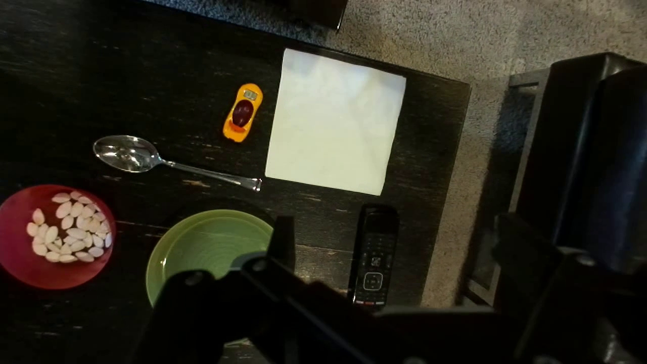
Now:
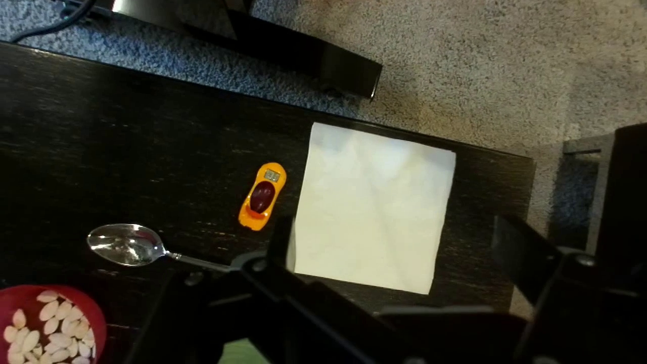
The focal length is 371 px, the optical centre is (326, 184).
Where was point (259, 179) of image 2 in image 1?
[239, 98]
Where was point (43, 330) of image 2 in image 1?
[61, 225]
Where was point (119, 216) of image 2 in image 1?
[118, 129]
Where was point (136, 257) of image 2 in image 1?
[137, 164]
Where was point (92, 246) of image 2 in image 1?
[97, 154]
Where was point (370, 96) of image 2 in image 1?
[336, 27]
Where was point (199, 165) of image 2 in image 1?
[186, 85]
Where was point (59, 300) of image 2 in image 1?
[72, 201]
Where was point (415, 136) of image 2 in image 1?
[372, 63]
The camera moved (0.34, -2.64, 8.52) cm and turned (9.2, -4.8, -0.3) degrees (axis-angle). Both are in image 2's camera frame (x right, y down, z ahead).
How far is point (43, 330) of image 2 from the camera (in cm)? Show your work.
In image 1: (61, 225)
Lens distortion: small
Corrected for the turn = (61, 225) rotated by (-9.2, 4.8, 0.3) degrees = (98, 282)
Disparity in x = 98 - 43 = 55 px
Pixels from centre = 98 - 326 = -228 px
Depth = (focal length * move right - pixels from centre * move ahead) / disparity = (371 * 0.34 - (-228) * 8.52) / 55 = (126.14 - (-1942.56)) / 55 = 2068.7 / 55 = 37.6 cm
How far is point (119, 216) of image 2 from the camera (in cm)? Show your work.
In image 1: (118, 129)
Lens distortion: small
Corrected for the turn = (118, 129) rotated by (-9.2, 4.8, 0.3) degrees = (159, 189)
Disparity in x = 159 - 119 = 40 px
Pixels from centre = 159 - 326 = -167 px
Depth = (focal length * move right - pixels from centre * move ahead) / disparity = (371 * 0.34 - (-167) * 8.52) / 40 = (126.14 - (-1422.84)) / 40 = 1548.98 / 40 = 38.7 cm
